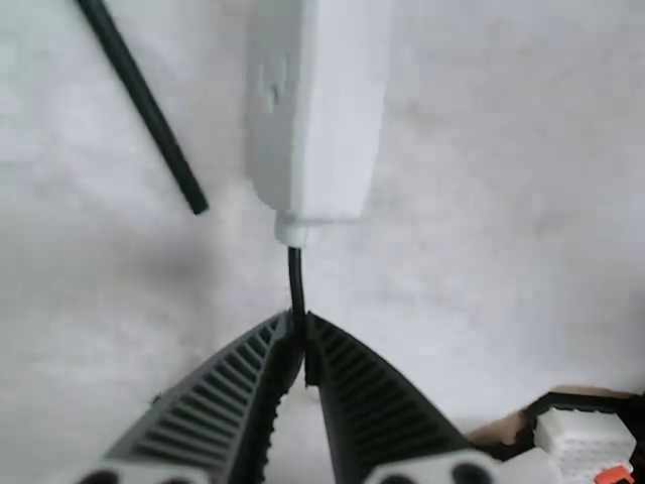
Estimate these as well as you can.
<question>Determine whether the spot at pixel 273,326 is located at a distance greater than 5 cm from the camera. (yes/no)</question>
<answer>yes</answer>
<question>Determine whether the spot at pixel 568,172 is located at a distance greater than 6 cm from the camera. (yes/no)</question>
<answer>yes</answer>
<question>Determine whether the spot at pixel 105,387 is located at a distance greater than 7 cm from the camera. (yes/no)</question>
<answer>yes</answer>
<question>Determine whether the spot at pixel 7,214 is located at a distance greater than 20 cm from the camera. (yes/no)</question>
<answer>no</answer>
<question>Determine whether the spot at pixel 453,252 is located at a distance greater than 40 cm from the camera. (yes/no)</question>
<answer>no</answer>
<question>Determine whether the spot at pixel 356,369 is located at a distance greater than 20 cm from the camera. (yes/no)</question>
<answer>no</answer>
